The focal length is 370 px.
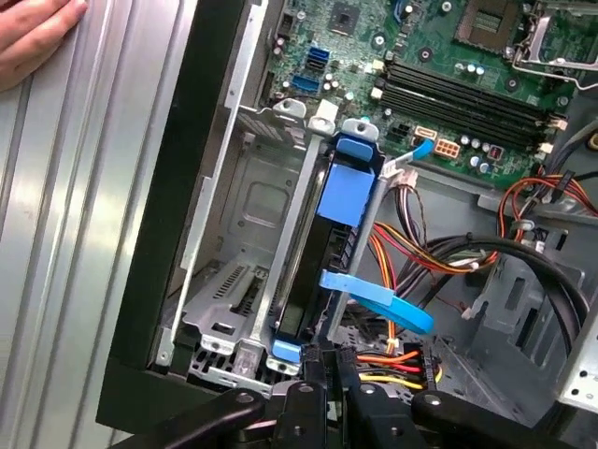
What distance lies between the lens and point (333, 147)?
7.17 inches

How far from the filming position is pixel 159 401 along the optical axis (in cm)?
17.9

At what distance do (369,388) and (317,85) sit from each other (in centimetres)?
25.2

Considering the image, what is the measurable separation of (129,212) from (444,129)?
291mm

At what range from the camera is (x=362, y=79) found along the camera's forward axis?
30.5 cm

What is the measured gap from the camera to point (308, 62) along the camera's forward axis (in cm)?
30.1

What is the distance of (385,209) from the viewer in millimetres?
329

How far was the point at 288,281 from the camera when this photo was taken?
19.2 centimetres

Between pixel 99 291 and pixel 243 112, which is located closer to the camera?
pixel 243 112

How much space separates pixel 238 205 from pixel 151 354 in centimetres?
17.9

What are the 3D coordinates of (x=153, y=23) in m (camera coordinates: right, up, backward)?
(-0.128, 0.181, -0.324)

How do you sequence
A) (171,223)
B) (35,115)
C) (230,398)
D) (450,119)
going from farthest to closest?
(35,115) → (450,119) → (171,223) → (230,398)

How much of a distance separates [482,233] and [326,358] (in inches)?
9.49

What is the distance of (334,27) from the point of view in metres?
0.301

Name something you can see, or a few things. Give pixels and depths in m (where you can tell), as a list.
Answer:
- disk [341,192]: 0.178 m
- flat blue cable [383,299]

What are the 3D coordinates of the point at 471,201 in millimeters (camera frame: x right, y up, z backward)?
(154, 24, -327)

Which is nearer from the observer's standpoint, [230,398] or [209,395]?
[230,398]

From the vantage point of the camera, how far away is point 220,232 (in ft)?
1.114
